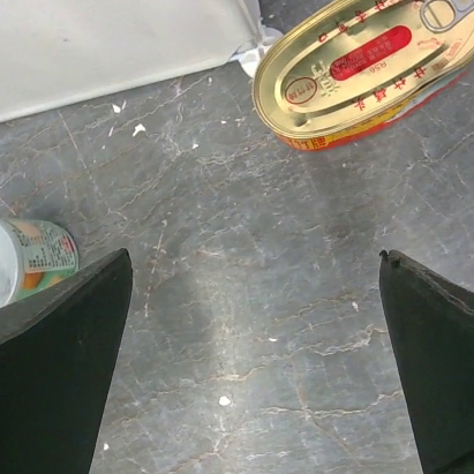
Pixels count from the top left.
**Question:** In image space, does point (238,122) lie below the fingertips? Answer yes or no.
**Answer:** No.

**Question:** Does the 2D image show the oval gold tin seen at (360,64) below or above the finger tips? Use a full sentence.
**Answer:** In the 2D image, the oval gold tin seen at (360,64) is above the finger tips.

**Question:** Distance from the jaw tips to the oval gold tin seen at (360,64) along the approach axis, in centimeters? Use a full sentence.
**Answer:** Counting only the direction the gripper points, the oval gold tin seen at (360,64) is ahead of the jaw tips by 15.2 centimeters.

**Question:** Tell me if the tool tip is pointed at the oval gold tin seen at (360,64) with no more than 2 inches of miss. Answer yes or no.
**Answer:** No.

